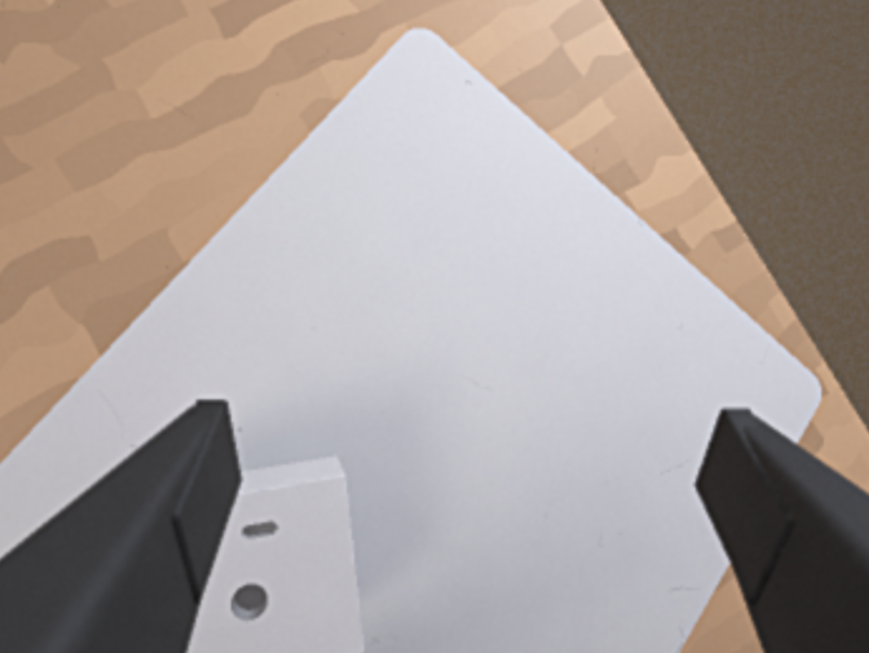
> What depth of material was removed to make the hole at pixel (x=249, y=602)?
Around 1.0 centimetres.
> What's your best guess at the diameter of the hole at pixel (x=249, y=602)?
Around 1.2 centimetres.
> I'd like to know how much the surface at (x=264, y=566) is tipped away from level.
Around 0°.
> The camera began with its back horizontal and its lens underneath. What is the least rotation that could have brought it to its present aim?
Around 13°.
